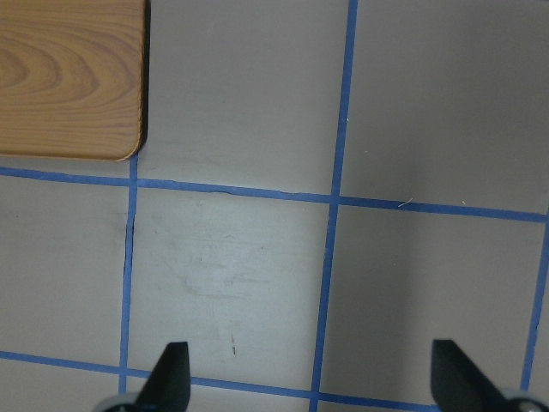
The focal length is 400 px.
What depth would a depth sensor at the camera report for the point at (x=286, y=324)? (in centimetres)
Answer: 47.5 centimeters.
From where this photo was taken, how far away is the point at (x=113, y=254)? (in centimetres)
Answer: 48.5 centimeters.
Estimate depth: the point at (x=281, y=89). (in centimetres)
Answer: 45.2 centimeters.
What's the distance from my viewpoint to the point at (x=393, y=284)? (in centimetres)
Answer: 46.1 centimeters.
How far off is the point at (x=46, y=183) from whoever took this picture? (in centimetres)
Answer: 48.4 centimeters.
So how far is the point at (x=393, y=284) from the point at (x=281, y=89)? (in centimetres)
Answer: 25.9 centimeters.
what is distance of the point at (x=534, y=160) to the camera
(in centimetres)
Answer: 43.7 centimeters.
